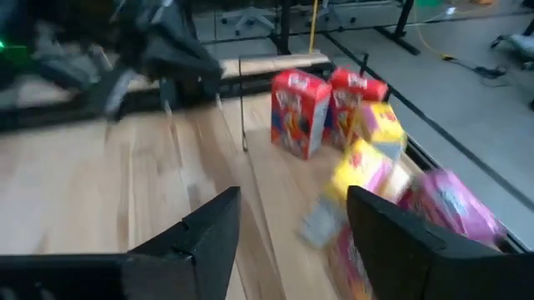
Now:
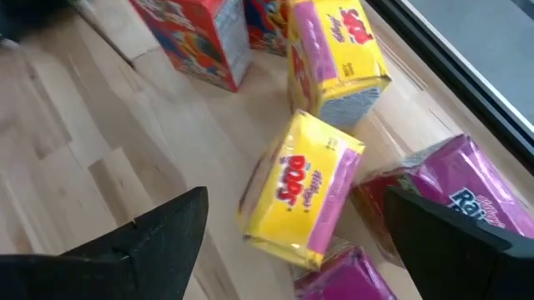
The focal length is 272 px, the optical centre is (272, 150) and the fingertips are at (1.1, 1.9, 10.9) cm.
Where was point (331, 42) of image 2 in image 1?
[379, 120]
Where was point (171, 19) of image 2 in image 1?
[290, 106]
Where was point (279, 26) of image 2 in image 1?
[342, 128]
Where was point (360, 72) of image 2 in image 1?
[392, 134]
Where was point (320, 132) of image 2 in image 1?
[373, 150]
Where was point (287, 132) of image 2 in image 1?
[354, 146]
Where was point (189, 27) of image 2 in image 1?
[298, 111]
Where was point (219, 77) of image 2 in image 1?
[300, 148]
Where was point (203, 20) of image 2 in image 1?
[309, 107]
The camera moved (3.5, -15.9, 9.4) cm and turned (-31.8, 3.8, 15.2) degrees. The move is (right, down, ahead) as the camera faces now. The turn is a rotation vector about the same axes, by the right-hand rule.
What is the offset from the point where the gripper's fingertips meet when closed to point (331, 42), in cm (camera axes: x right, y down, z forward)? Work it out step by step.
Match in image 1: (379, 120)
Lens distortion: small
Without the rotation = (379, 120) rotated by (31.8, -3.8, -15.2) degrees = (348, -94)
Parallax in y = -94 − 42 = -136 px
Pixels from centre = -94 − 150 = -244 px
Depth = (focal length × move down − pixels from centre × move ahead) / parallax = (272 × (-15.9) − (-244) × 9.4) / (-136) = (-4324.8 − (-2293.6)) / (-136) = -2031.2 / (-136) = 14.9 cm
Right of the camera = (x − centre x) × depth / focal length = (331 − 272) × 14.9 / 272 = 3.2 cm
Down from the camera = (y − centre y) × depth / focal length = (42 − 150) × 14.9 / 272 = -5.9 cm
From the fingertips = (right, down, depth) − fingertips = (3.2, -5.9, 14.9) − (1.1, 1.9, 10.9) = (2.1, -7.8, 4.0) cm
Between the fingers? no
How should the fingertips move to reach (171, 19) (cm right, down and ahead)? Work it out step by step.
Match in image 1: (290, 106)
Lens distortion: small
Without the rotation = (290, 106) rotated by (31.8, -3.8, -15.2) degrees = (234, -86)
Parallax in y = -86 − 19 = -105 px
Pixels from centre = -86 − 150 = -236 px
Depth = (focal length × move down − pixels from centre × move ahead) / parallax = (272 × (-15.9) − (-236) × 9.4) / (-105) = (-4324.8 − (-2218.4)) / (-105) = -2106.4 / (-105) = 20.1 cm
Right of the camera ≈ -7.5 cm
Down from the camera ≈ -9.8 cm
From the fingertips = (right, down, depth) − fingertips = (-7.5, -9.8, 20.1) − (1.1, 1.9, 10.9) = (-8.6, -11.7, 9.2) cm
Between the fingers? no
